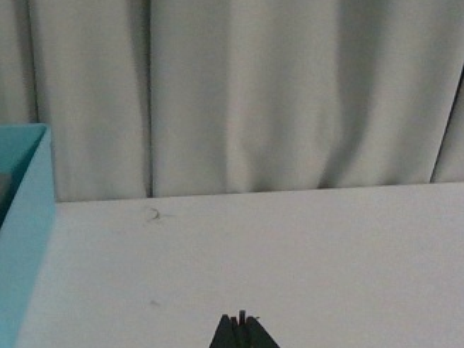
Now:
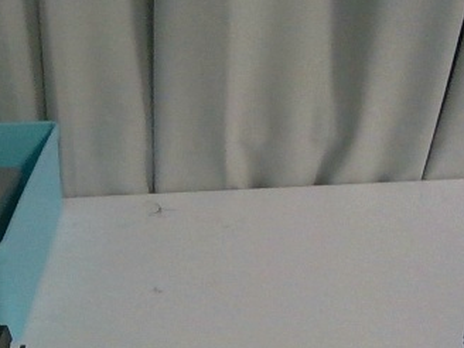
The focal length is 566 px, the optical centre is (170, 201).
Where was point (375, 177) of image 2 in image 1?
[382, 180]
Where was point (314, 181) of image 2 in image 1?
[319, 185]
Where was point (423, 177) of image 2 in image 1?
[432, 180]
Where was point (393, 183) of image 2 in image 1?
[402, 186]
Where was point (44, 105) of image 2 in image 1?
[36, 106]
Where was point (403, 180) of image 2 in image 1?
[412, 183]
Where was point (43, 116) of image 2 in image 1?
[34, 118]
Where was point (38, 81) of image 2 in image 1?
[29, 81]
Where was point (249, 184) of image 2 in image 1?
[251, 188]
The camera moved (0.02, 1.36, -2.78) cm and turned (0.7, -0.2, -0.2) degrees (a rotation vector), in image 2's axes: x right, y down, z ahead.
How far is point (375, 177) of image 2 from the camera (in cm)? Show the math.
Same point in image 1: (382, 180)
Lens distortion: small
Without the rotation = (382, 180) rotated by (-0.7, 0.2, 0.2) degrees = (384, 188)
Shift in y = 188 - 177 = 11 px
Pixels from centre = 188 - 201 = -13 px
Depth = (focal length * move down - pixels from centre * move ahead) / shift = (566 * 1.36 - (-13) * (-2.78)) / 11 = (769.76 - 36.14) / 11 = 733.62 / 11 = 66.7 cm
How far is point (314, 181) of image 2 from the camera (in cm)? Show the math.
Same point in image 1: (319, 185)
Lens distortion: small
Without the rotation = (319, 185) rotated by (-0.7, 0.2, 0.2) degrees = (321, 192)
Shift in y = 192 - 181 = 11 px
Pixels from centre = 192 - 201 = -9 px
Depth = (focal length * move down - pixels from centre * move ahead) / shift = (566 * 1.36 - (-9) * (-2.78)) / 11 = (769.76 - 25.02) / 11 = 744.74 / 11 = 67.7 cm
